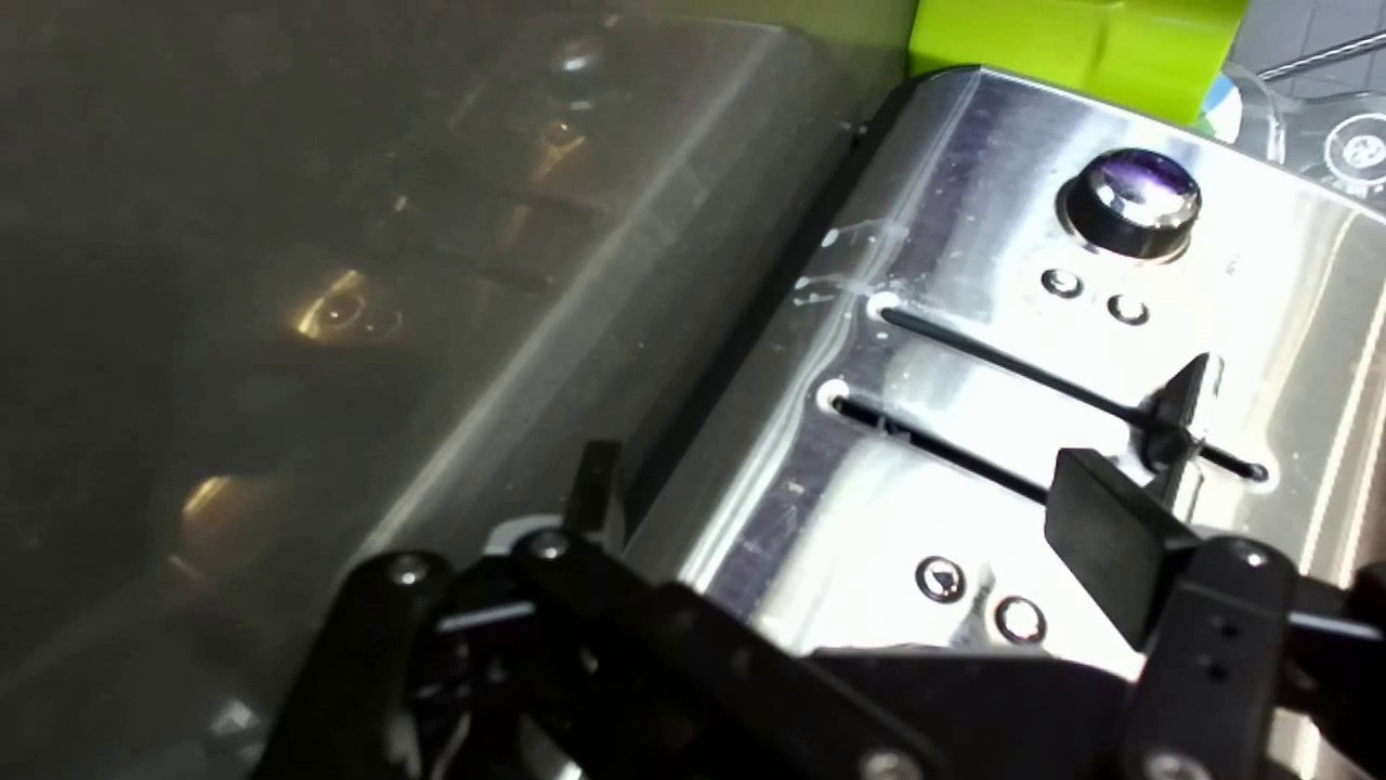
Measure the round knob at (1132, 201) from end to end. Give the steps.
Physical size ≈ 3.3 cm
Endpoints: (1113, 251), (1151, 152)
Size in the image = √((1151 − 1113)² + (251 − 152)²) = 106 px
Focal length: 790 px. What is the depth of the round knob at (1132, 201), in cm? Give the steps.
Distance = focal length × physical size / size in the image = 790 × 3.3 / 106 = 24.6 cm
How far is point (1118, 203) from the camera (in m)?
0.237
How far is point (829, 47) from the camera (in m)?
0.259
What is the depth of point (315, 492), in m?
0.131
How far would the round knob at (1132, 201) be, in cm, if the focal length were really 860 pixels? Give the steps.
Distance = focal length × physical size / size in the image = 860 × 3.3 / 106 = 26.8 cm
